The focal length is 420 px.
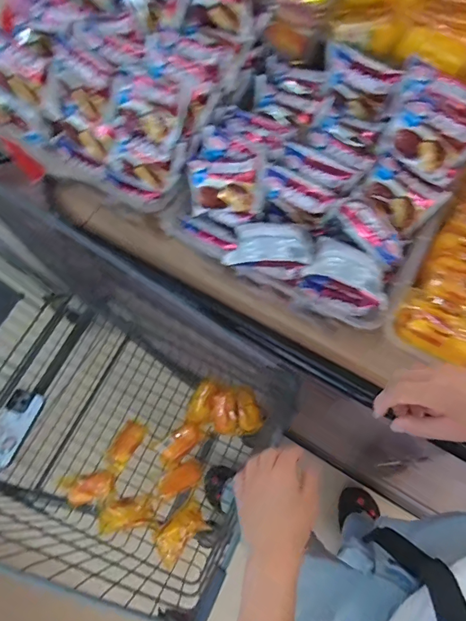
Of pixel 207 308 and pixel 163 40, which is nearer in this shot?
pixel 163 40

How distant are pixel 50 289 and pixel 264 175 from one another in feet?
1.865

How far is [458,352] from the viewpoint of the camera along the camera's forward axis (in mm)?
446

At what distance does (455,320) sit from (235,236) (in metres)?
0.275

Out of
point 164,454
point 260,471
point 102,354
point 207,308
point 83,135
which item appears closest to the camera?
point 260,471

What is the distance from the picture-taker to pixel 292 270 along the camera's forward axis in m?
0.511

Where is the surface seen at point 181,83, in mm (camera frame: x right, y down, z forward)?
(-61, -270, 493)

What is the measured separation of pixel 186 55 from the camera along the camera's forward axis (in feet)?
1.696

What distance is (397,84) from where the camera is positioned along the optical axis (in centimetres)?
49.2

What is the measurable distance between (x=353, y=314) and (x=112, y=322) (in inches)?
23.13

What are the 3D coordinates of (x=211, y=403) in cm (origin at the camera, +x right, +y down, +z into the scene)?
(-4.1, 17.8, 80.0)

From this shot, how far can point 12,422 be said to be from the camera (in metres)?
0.840

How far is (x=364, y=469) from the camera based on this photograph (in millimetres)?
1126

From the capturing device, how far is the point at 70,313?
0.913 m

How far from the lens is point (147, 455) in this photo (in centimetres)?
82.0

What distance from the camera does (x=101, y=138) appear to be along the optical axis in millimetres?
548

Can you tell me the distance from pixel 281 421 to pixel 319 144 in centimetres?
83.5

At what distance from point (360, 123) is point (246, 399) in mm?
515

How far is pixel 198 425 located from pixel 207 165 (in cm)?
50.1

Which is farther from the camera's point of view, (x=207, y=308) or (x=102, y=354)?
(x=102, y=354)

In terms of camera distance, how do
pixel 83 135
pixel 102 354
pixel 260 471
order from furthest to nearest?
pixel 102 354 > pixel 83 135 > pixel 260 471

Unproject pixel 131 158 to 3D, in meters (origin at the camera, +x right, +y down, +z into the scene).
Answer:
(-0.129, -0.194, 0.531)

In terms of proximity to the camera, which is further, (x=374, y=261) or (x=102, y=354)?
(x=102, y=354)
